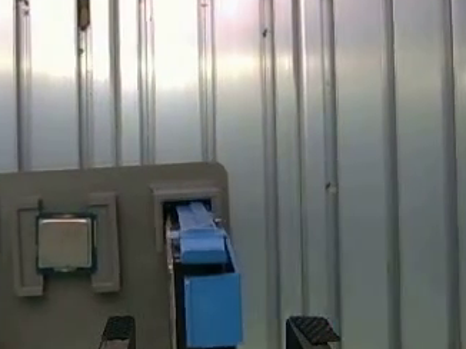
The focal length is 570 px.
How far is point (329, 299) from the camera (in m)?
0.369
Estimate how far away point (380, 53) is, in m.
0.373
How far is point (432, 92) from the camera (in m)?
0.373
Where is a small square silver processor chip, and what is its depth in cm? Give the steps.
Pixel: (62, 235)
Edge pixels: (37, 243), (92, 243)
Size in pixels = 92 - 37 = 55 px
True size ≈ 3.3 cm
Distance = focal length · true size / size in pixels = 570 · 3.3 / 55 = 34.2 cm
